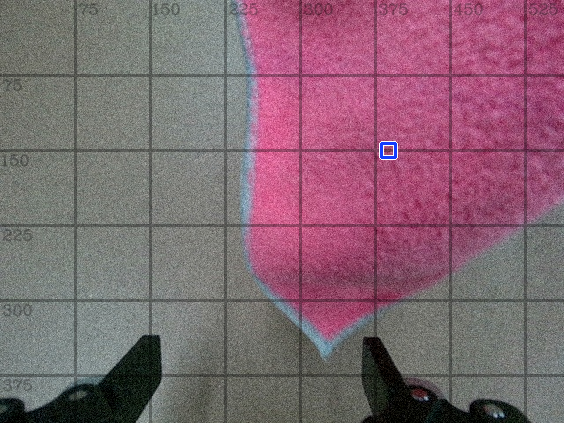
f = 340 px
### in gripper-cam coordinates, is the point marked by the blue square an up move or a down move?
Up.

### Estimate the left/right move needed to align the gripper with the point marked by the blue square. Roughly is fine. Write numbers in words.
Four centimetres right.

